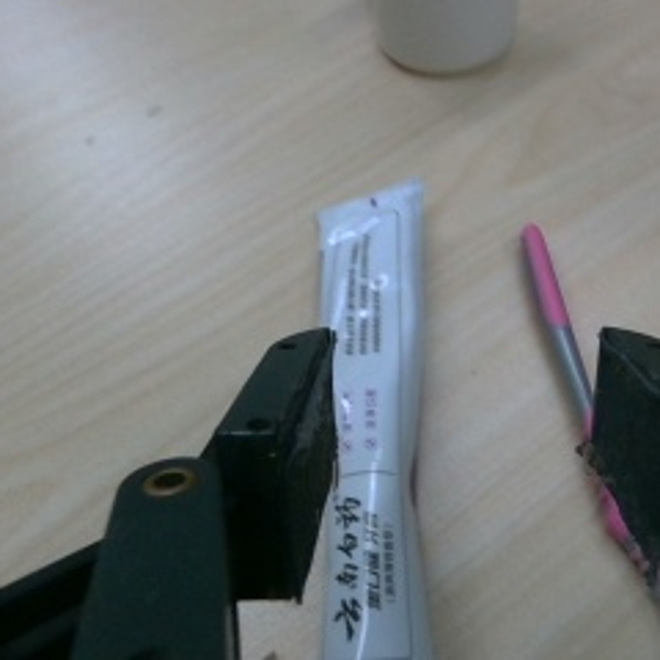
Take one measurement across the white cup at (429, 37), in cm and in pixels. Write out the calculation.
Real size ≈ 6.4 cm
Edges: (378, 37), (512, 37)
Size in the image = 512 - 378 = 134 px
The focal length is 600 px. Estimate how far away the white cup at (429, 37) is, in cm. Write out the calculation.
Distance from the camera = focal length × real size / size in the image = 600 × 6.4 / 134 = 28.7 cm
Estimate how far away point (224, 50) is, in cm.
30.6
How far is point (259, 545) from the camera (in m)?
0.075
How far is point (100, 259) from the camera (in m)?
0.231
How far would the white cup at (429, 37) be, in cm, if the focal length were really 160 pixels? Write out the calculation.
Distance from the camera = focal length × real size / size in the image = 160 × 6.4 / 134 = 7.6 cm
